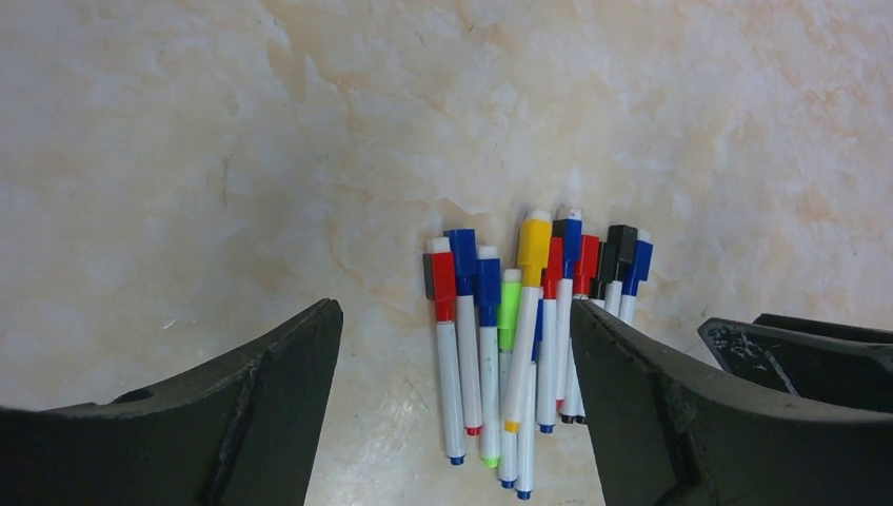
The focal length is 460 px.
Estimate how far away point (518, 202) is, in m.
0.25
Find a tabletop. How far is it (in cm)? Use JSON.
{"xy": [211, 158], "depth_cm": 18.9}
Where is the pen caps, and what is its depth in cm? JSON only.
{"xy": [534, 251], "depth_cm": 23.1}
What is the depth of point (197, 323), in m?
0.18
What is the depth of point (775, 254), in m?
0.34
